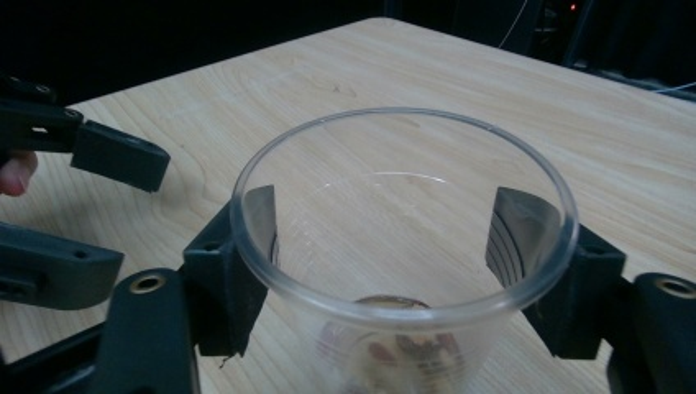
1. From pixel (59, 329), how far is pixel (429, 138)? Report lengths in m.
Approximately 0.176 metres.
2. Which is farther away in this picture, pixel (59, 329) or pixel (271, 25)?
Pixel (271, 25).
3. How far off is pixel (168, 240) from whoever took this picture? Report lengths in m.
Approximately 0.193 metres.
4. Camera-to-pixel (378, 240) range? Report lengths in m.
Approximately 0.151 metres.
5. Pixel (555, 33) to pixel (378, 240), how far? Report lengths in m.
Approximately 1.615 metres.
